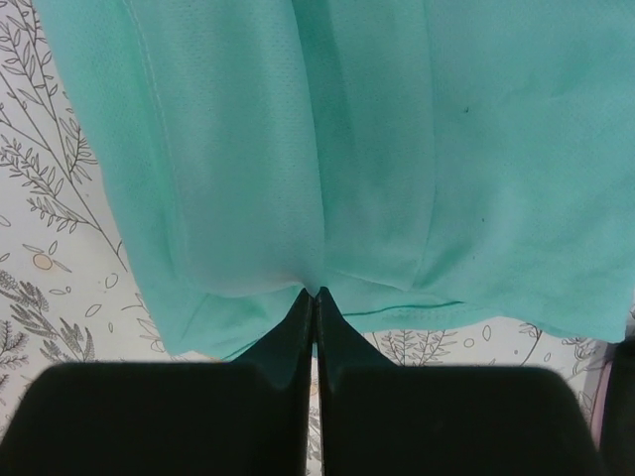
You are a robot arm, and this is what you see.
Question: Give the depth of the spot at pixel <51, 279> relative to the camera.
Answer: From the lens, the spot at pixel <51, 279> is about 19.7 cm away.

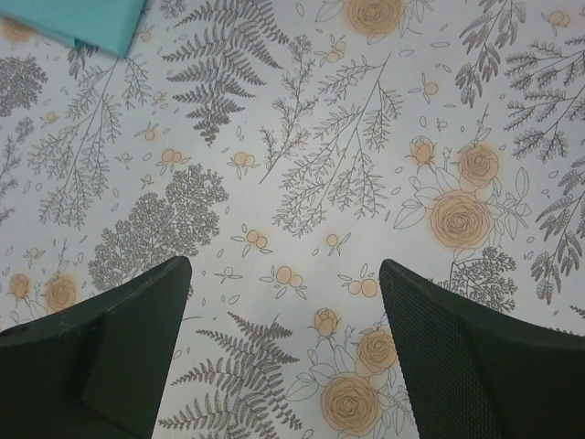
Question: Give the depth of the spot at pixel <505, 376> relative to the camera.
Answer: From the lens, the spot at pixel <505, 376> is about 6.4 cm away.

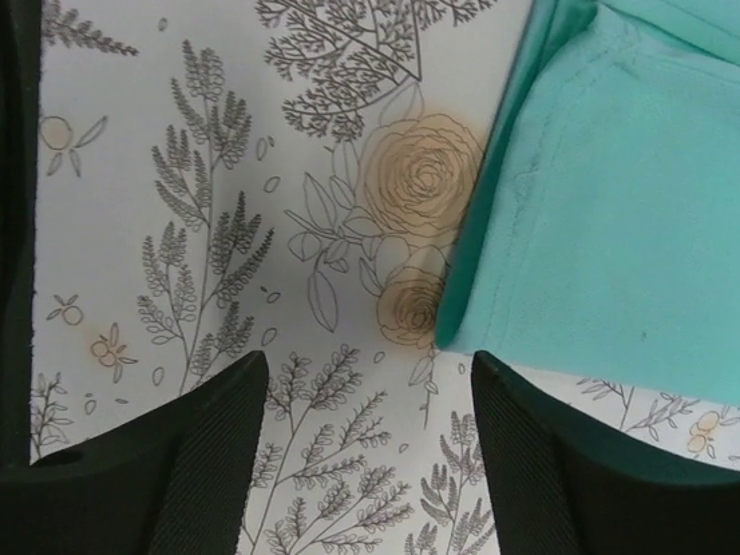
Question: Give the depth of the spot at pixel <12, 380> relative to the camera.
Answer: From the lens, the spot at pixel <12, 380> is about 15.8 cm away.

